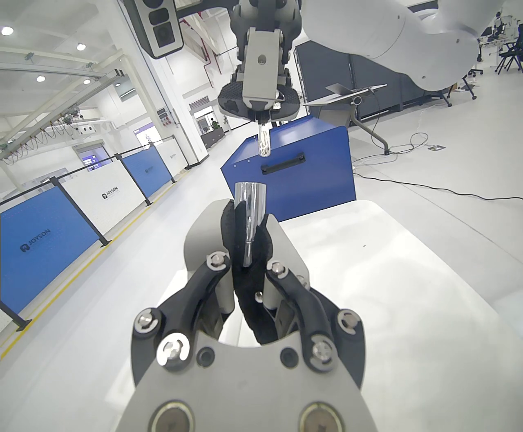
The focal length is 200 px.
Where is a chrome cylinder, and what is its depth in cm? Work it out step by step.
Location: (251, 205)
Edge pixels: (248, 266), (250, 182)
Span in the image = √((250 − 248)² + (266 − 182)²) = 84 px
Physical span ≈ 4.9 cm
Distance from the camera = focal length × physical span ÷ span in the image = 200 × 4.9 ÷ 84 = 11.7 cm
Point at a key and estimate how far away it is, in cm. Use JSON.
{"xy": [264, 140], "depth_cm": 12.4}
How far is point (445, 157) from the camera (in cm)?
173.7
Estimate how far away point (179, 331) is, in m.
0.064
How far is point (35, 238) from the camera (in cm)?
223.4
